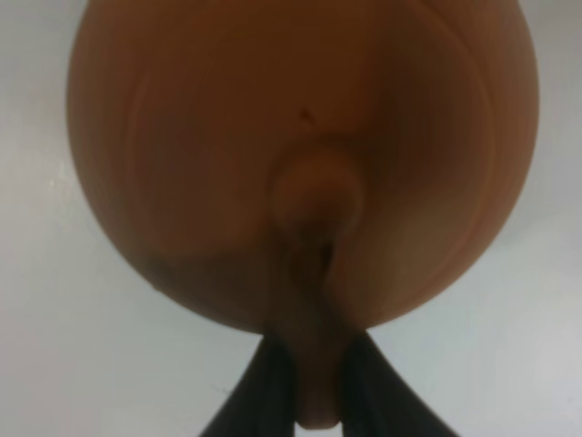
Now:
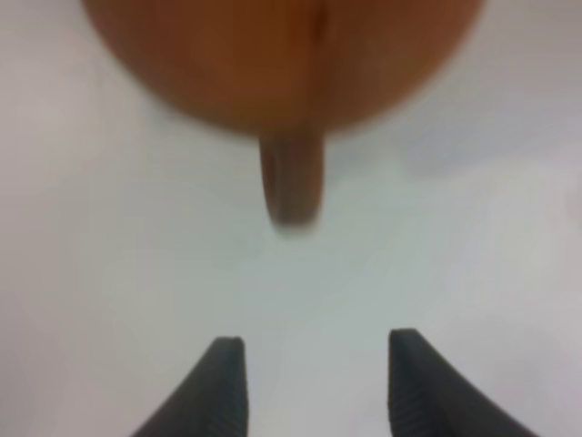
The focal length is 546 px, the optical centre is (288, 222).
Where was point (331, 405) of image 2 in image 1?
out of view
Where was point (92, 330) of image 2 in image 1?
out of view
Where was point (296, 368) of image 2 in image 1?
out of view
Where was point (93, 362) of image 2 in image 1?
out of view
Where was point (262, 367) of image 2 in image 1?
out of view
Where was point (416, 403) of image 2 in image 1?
on the gripper
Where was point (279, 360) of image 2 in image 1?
out of view
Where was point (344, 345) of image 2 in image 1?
out of view
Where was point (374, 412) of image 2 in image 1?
out of view
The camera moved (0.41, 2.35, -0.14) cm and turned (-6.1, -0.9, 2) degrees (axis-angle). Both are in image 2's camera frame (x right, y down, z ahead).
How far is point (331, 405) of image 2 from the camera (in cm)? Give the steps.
In image 1: out of view, so can't triangulate
Depth by eye ~ 23.0 cm
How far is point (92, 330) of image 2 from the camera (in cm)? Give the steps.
In image 1: out of view, so can't triangulate
Depth by eye ~ 20.2 cm
